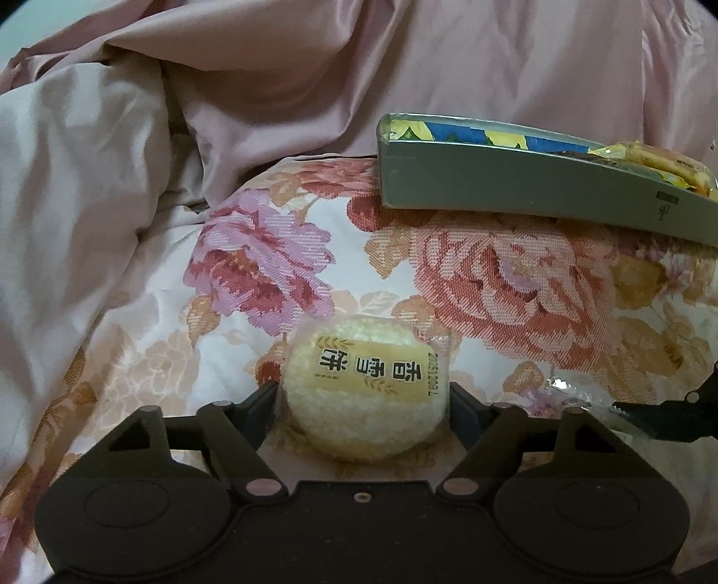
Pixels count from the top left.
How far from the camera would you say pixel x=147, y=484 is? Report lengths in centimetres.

5.2 cm

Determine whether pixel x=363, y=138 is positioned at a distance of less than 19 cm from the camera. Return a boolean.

False

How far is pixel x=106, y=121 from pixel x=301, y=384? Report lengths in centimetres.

21.9 cm

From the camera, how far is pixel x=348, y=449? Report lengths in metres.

0.119 m

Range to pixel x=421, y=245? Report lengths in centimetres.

19.4 cm

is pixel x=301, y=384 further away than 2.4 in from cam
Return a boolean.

True

